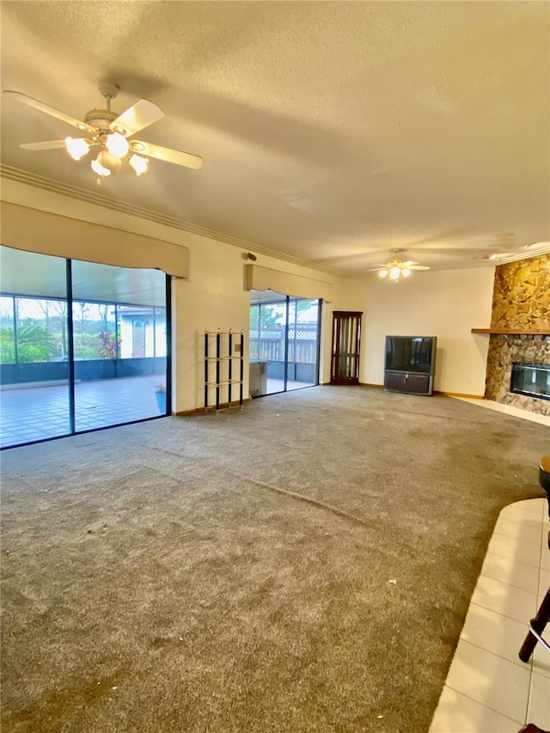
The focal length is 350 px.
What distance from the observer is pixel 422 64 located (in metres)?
1.93

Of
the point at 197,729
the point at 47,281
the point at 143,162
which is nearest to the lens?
the point at 197,729

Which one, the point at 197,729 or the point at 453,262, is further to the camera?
the point at 453,262

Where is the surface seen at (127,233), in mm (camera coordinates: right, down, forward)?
(-1869, -1689, 4391)

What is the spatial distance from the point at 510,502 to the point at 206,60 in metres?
3.80

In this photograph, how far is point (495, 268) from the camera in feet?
23.7

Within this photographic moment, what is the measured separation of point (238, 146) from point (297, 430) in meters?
3.36

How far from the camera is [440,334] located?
792cm

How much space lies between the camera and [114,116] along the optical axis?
2.16 metres

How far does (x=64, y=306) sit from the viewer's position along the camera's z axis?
496 centimetres

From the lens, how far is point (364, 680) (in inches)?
53.4

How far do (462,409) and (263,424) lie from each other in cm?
389

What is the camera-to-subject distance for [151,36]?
5.93ft

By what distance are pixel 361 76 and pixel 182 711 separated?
10.3 ft

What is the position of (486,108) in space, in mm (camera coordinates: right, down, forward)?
(1400, -1704, 2289)

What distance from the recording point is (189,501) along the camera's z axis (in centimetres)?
274

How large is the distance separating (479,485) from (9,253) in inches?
268

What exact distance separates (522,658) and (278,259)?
6.62 metres

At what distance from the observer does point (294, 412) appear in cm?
580

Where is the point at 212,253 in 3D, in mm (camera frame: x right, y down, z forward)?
(-1015, -1848, 5641)

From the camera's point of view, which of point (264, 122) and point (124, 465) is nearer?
point (264, 122)

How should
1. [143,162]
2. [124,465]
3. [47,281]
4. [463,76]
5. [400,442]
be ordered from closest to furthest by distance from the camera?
[463,76] → [143,162] → [124,465] → [400,442] → [47,281]

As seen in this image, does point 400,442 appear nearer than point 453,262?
Yes
